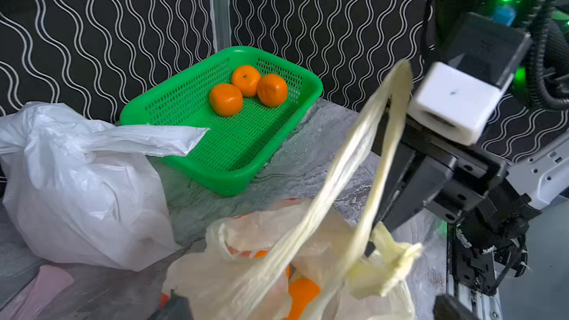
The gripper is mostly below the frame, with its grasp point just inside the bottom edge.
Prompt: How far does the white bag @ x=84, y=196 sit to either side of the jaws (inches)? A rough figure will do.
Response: For the white bag @ x=84, y=196: 10 in left.

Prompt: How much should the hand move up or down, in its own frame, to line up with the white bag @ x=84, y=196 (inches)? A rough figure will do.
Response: Go 3 in down.

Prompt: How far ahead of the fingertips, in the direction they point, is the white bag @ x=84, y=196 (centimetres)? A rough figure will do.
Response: Close to 18 cm.

